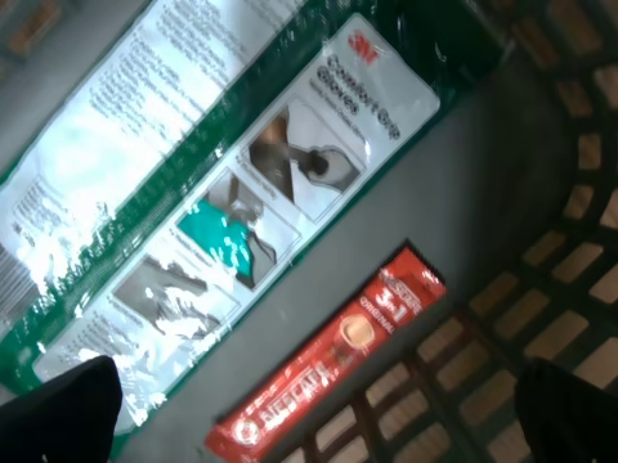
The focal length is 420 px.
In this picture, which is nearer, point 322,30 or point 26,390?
point 322,30

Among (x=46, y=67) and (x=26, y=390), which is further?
(x=26, y=390)

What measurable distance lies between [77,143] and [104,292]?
75 mm

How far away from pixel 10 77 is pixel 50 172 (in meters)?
0.04

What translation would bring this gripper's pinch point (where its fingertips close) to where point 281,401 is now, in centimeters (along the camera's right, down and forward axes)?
(-1.6, 6.3, 14.1)

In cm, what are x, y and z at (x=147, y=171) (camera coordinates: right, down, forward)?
(-7.8, -2.9, 20.3)

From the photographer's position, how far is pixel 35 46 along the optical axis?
187mm

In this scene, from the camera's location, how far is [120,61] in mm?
193

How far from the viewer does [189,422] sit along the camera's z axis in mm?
243

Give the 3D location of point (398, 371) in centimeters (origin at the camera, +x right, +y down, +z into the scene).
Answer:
(4.8, 7.4, 22.1)

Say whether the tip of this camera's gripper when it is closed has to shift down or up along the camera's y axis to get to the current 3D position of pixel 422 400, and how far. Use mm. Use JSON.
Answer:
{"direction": "down", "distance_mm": 46}

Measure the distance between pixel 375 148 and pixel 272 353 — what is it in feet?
0.41

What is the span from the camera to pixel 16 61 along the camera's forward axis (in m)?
0.19

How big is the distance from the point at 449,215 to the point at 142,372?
0.19 metres

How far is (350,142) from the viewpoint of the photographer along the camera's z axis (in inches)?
8.24

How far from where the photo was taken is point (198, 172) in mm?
204

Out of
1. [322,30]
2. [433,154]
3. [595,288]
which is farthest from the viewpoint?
[433,154]

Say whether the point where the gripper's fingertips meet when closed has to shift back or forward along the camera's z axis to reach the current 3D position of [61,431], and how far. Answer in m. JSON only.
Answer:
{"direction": "back", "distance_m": 0.019}

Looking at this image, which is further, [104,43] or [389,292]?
[389,292]

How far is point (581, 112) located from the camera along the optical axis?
20.2cm

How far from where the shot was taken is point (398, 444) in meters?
0.19

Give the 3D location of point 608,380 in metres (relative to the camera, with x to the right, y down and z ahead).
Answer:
(0.106, 0.053, 0.145)

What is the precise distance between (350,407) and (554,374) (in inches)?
6.37

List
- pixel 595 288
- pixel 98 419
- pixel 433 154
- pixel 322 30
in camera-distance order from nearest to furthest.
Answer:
pixel 98 419
pixel 595 288
pixel 322 30
pixel 433 154

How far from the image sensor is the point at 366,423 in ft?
0.69

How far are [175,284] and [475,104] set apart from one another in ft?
0.59

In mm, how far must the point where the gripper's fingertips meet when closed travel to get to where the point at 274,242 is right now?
125
